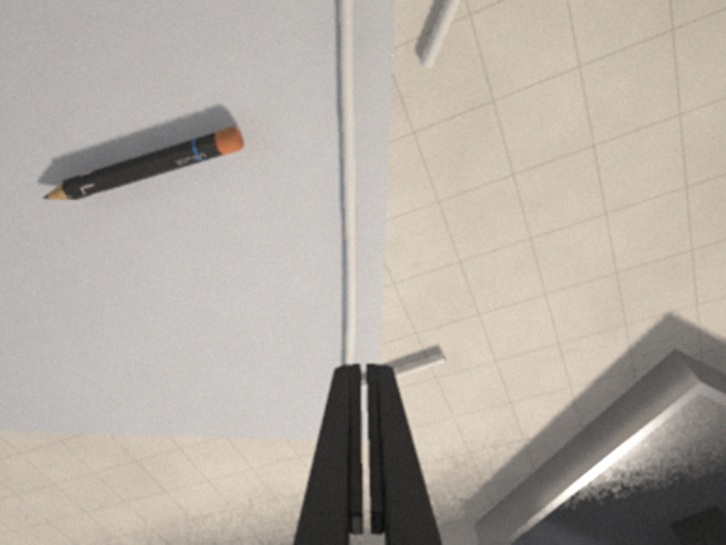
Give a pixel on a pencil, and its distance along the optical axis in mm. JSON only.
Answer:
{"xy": [150, 165], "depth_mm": 194}

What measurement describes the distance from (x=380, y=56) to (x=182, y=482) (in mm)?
266

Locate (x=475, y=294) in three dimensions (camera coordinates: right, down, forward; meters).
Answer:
(0.051, 0.010, 0.235)

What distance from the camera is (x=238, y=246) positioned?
0.727ft

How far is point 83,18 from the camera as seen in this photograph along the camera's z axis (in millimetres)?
175

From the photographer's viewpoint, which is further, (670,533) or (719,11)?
(670,533)

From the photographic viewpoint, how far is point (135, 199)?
0.690 feet

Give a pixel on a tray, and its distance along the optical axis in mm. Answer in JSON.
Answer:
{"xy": [676, 468], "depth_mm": 292}

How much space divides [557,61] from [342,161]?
0.275 ft

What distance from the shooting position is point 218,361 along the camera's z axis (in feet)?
0.843

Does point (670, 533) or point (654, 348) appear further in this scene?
point (670, 533)

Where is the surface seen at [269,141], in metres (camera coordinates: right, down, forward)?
(-0.036, -0.050, 0.197)

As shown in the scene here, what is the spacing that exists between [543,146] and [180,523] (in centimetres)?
31.2

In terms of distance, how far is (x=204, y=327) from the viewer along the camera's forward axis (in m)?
0.246

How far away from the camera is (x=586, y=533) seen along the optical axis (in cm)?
32.6

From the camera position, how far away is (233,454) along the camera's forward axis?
0.295 meters

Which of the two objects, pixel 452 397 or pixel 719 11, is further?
pixel 452 397

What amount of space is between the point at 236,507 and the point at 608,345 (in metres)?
0.238

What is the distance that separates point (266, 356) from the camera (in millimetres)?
255
